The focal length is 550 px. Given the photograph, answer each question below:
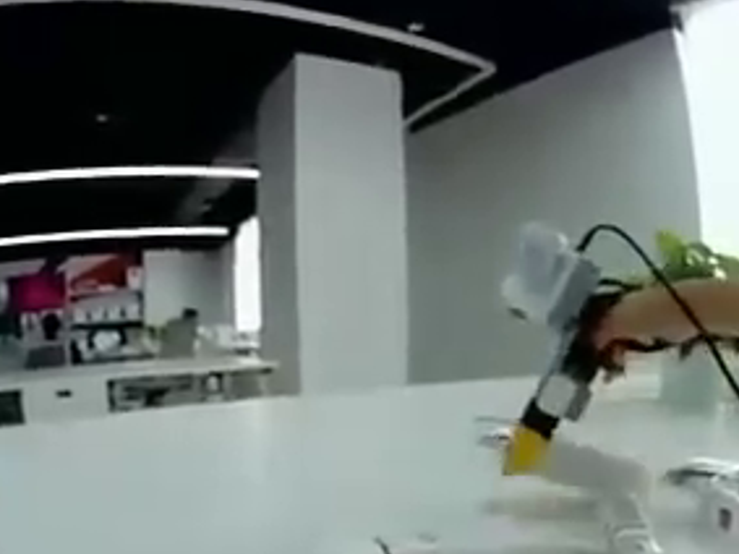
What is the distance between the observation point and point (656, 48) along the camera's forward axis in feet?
8.277

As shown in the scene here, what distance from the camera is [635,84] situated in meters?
2.669

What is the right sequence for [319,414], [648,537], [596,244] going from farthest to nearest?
1. [596,244]
2. [319,414]
3. [648,537]

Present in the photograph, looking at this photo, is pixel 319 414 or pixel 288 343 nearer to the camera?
pixel 319 414

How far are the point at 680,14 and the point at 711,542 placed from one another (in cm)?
298.1

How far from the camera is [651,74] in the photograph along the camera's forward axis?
257.1 centimetres

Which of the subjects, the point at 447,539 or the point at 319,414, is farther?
the point at 319,414

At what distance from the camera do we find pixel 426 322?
437.1 cm

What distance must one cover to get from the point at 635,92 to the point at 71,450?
9.873 ft

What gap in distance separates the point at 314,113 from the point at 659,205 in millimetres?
1967

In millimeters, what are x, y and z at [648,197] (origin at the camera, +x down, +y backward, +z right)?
(-487, -2607, 1425)

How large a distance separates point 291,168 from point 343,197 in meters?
0.348

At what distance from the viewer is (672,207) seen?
8.122ft

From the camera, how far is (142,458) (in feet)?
2.140

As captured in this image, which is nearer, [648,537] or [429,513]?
[648,537]

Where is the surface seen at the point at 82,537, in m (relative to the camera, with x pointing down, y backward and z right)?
(0.199, -0.372, -0.239)

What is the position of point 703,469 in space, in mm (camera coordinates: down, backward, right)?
(184, -493, 365)

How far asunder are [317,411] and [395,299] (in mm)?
2314

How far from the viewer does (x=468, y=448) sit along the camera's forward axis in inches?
26.63

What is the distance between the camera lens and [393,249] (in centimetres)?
334.9

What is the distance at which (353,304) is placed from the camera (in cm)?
319.2

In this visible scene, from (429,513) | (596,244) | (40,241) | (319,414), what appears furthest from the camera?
(40,241)

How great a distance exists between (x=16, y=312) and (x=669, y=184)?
5080 mm
